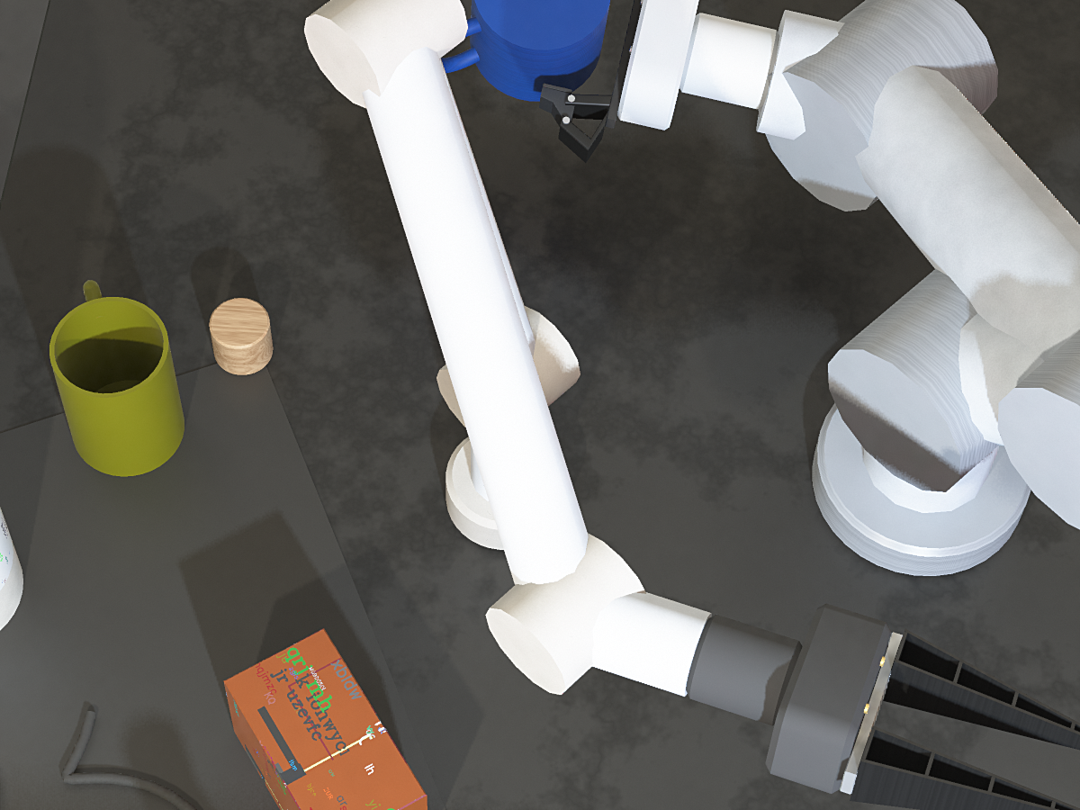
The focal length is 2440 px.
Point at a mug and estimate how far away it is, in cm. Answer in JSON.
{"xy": [112, 364], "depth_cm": 157.5}
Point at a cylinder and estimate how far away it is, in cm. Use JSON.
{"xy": [241, 336], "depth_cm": 157.8}
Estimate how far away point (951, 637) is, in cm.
152.4
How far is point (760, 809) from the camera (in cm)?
146.3
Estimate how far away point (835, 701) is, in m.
1.186
